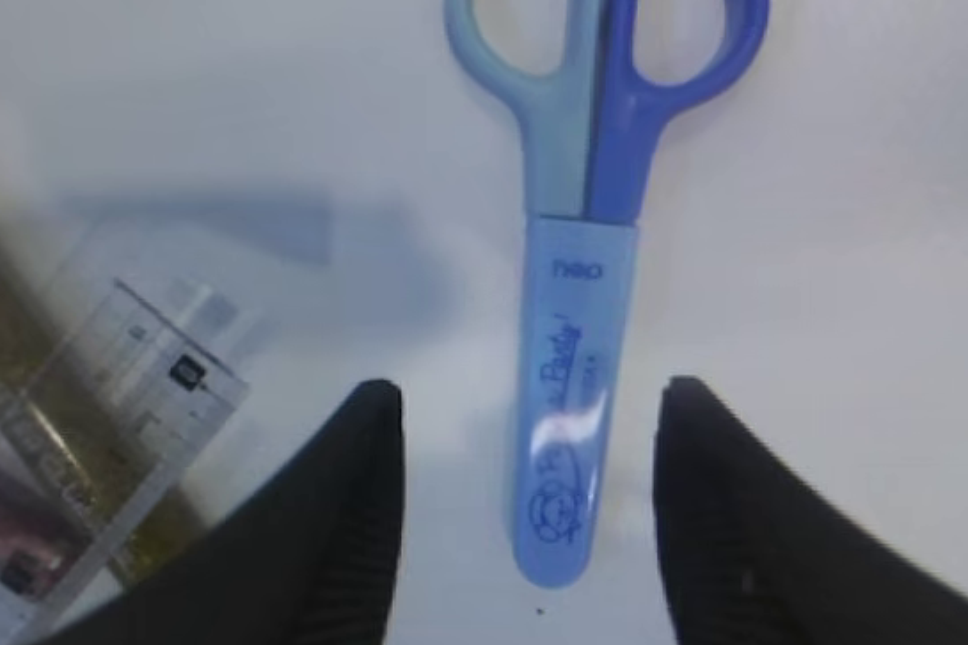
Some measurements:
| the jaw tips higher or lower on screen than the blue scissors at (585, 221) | Lower. |
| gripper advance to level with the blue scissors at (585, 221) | 4.1 centimeters. |
